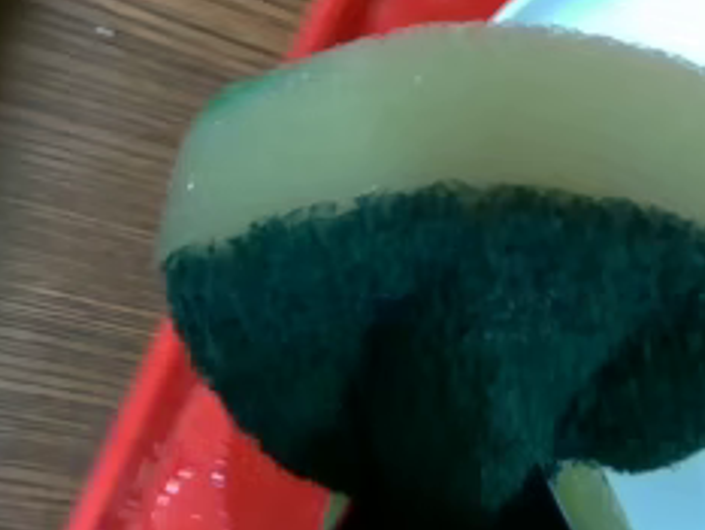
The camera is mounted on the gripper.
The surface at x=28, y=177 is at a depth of 0.181 metres.
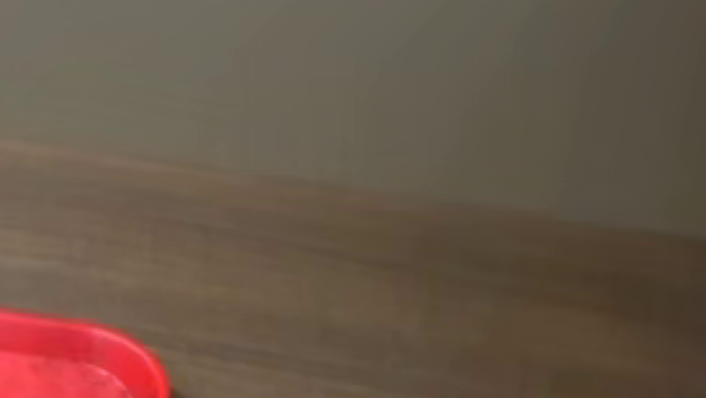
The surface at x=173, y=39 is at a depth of 0.572 metres.
